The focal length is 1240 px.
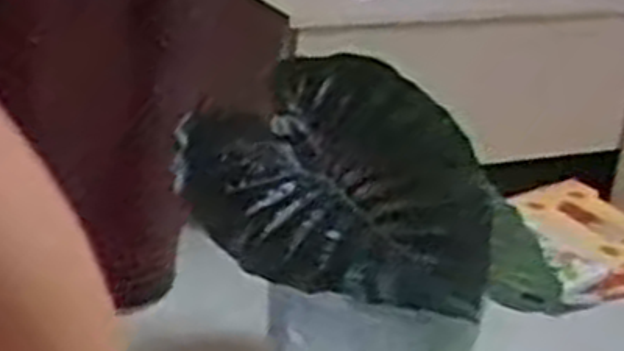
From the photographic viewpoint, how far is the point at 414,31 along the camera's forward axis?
5.851 ft

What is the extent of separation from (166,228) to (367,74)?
380 mm

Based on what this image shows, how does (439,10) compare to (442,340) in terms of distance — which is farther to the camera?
(439,10)

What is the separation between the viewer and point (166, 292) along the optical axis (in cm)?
159.6

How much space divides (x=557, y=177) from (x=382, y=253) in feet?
2.79

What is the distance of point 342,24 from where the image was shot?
172.9 centimetres

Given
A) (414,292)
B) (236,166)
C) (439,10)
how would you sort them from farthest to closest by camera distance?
(439,10) > (236,166) > (414,292)

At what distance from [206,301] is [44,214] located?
141.2cm

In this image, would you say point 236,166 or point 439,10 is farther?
point 439,10

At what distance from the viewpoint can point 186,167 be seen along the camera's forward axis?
4.198ft

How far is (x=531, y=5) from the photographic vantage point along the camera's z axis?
182.4 centimetres

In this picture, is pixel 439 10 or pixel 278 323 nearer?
pixel 278 323

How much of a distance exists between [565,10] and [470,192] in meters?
0.65

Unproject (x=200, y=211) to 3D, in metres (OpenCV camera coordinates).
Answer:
(-0.111, 0.036, 1.232)

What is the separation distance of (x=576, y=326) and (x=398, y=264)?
0.41m

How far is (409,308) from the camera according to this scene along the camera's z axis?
1.15 metres

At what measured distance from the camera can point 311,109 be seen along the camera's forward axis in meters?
1.34

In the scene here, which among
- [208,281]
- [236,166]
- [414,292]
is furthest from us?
[208,281]

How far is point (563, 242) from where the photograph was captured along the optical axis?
71.15 inches

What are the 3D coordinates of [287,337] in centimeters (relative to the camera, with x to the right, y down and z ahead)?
(-2.4, 15.9, 121.3)

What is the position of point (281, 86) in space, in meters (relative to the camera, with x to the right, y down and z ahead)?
(-0.034, -0.097, 1.365)

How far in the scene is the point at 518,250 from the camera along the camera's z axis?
122.3 centimetres

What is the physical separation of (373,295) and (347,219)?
11.2 cm
